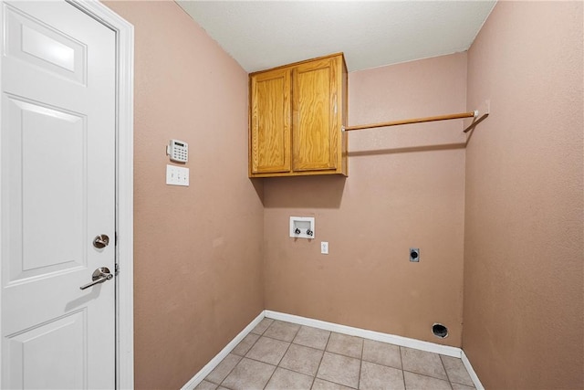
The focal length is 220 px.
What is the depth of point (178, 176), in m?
1.41
